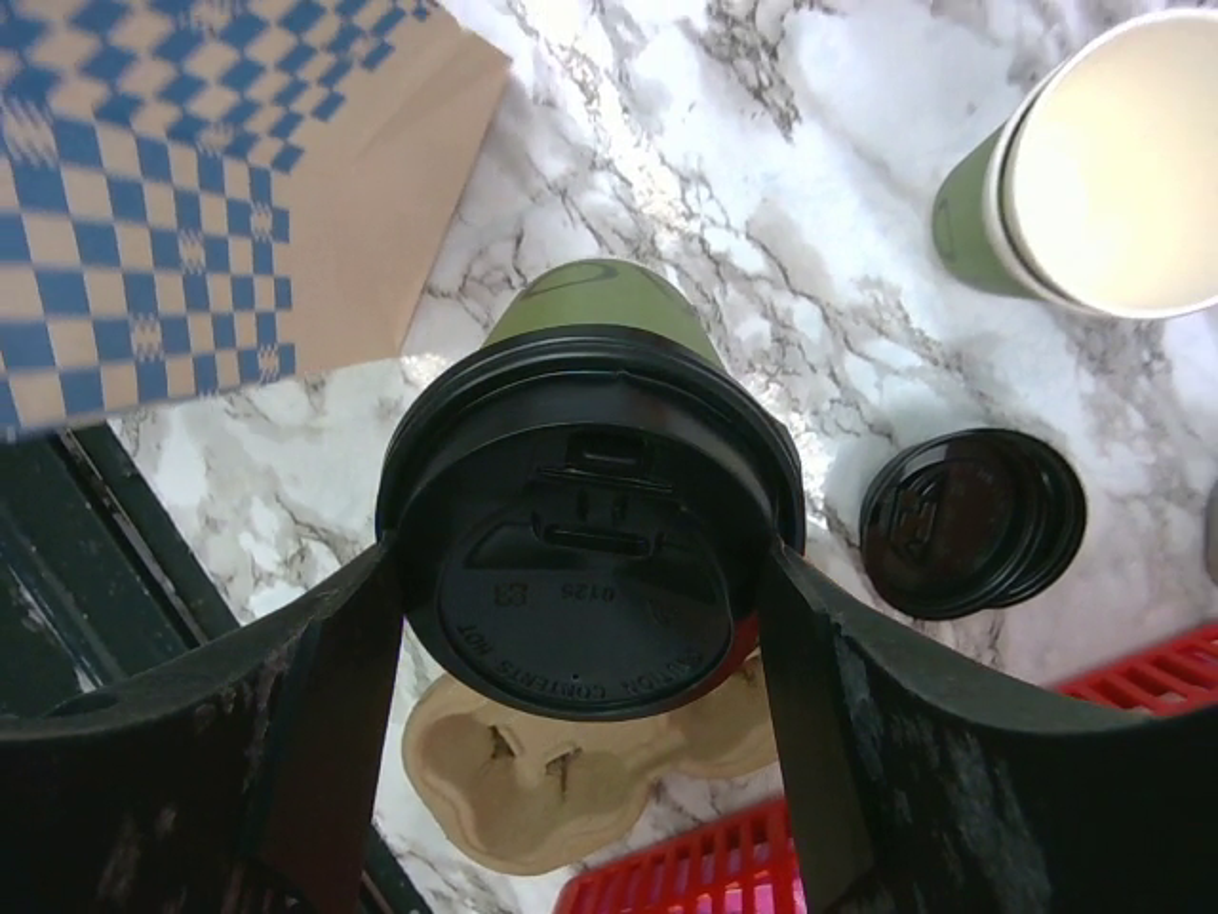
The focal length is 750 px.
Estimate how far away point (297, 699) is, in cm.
9.2
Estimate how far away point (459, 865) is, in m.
0.429
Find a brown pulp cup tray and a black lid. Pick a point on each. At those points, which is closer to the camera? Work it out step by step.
Brown pulp cup tray: pixel (530, 791), depth ≈ 38.7 cm
Black lid: pixel (590, 490), depth ≈ 13.2 cm
Compare the depths: 13.2 < 38.7
Closer: black lid
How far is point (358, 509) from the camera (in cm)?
39.6
